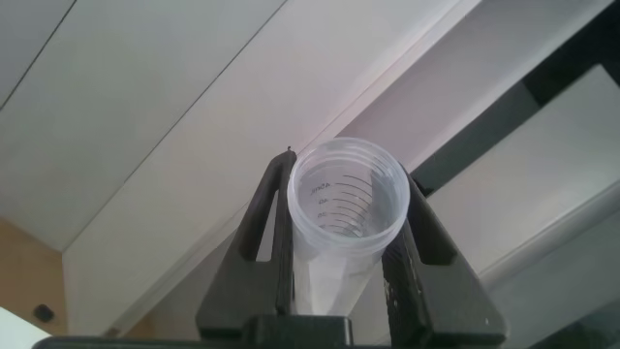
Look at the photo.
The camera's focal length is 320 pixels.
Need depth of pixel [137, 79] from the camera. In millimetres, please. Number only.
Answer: 600
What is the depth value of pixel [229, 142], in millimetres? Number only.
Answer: 616
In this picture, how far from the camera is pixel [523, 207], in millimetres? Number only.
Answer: 678
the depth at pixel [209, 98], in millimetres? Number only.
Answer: 598
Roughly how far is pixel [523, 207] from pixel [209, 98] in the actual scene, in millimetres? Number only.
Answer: 695
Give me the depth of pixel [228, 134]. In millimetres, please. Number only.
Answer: 612
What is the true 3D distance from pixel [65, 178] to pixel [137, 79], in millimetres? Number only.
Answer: 293
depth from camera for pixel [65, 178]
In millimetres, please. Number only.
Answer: 685
